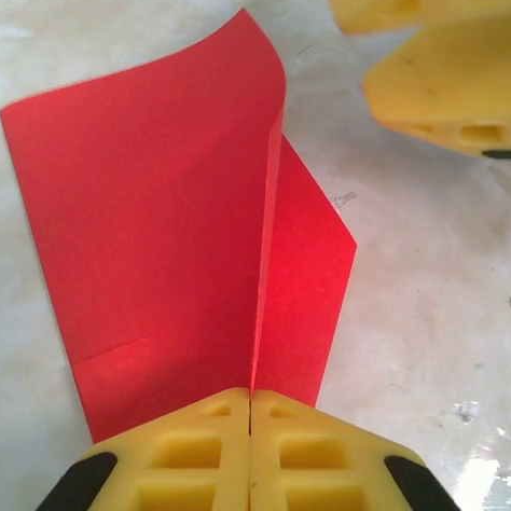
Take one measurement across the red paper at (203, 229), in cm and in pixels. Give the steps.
Physical span ~ 9.6 cm
Opposite edges: (45, 277), (322, 194)
Span in pixels = sqrt((322 - 45)**2 + (277 - 194)**2) = 289 px
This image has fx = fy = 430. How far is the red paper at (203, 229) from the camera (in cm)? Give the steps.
Distance = focal length * physical span / span in pixels = 430 * 9.6 / 289 = 14.3 cm
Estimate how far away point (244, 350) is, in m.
0.124
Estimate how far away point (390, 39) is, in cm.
20.8
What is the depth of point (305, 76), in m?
0.186
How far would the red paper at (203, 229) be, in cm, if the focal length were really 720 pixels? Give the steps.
Distance = focal length * physical span / span in pixels = 720 * 9.6 / 289 = 23.9 cm
